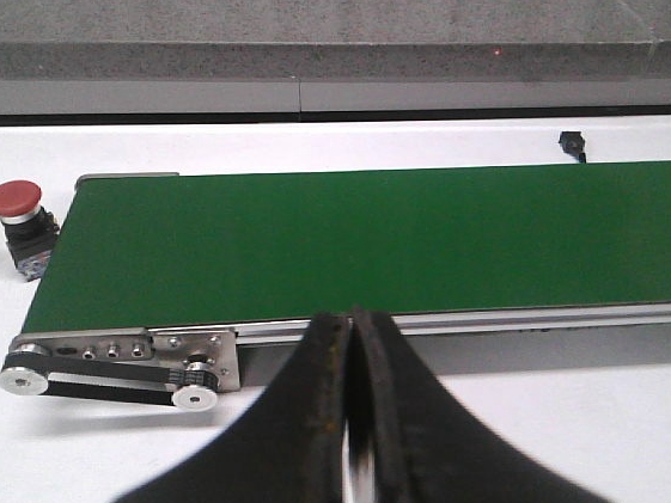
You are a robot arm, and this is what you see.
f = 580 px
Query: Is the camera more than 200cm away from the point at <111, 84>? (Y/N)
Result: N
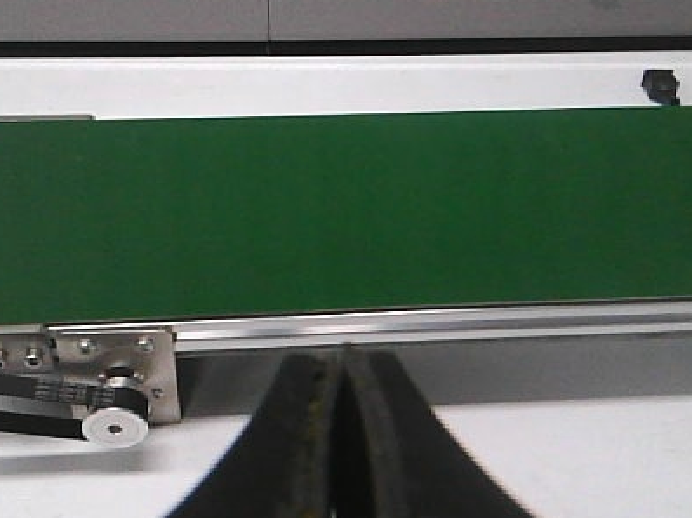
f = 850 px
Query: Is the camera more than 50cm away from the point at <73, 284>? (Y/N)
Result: N
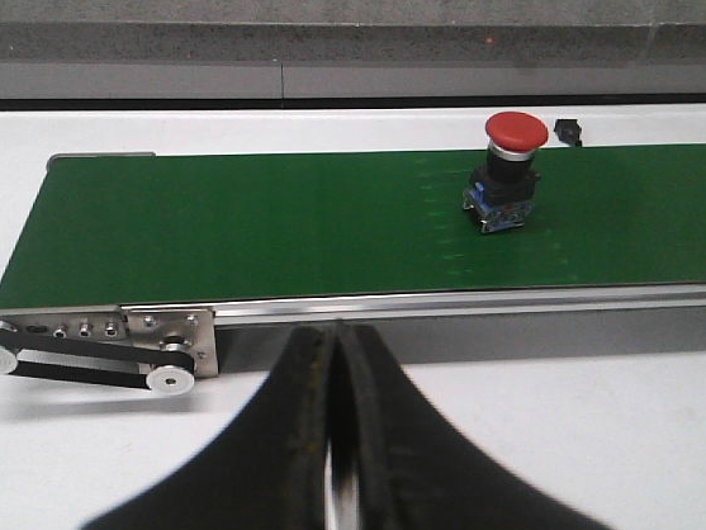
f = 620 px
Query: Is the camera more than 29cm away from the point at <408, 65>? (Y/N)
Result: Y
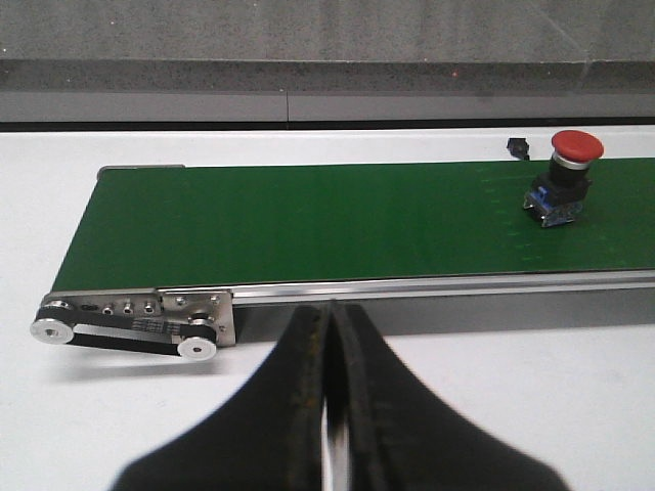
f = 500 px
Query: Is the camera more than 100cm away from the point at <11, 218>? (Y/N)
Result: N
